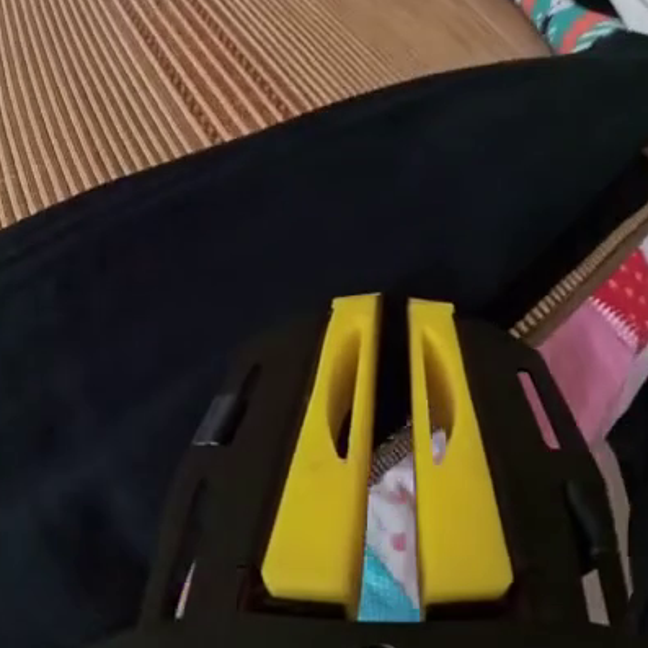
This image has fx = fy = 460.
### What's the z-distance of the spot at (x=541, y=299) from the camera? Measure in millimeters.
I'd estimate 301 millimeters.

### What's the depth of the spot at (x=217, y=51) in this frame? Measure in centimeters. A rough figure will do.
Depth: 35 centimeters.

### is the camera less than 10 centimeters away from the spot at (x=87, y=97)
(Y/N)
N

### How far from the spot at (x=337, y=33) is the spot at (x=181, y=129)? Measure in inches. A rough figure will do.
8 inches

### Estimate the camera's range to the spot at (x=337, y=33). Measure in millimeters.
404 millimeters, roughly.

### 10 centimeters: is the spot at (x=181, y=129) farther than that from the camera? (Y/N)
Y

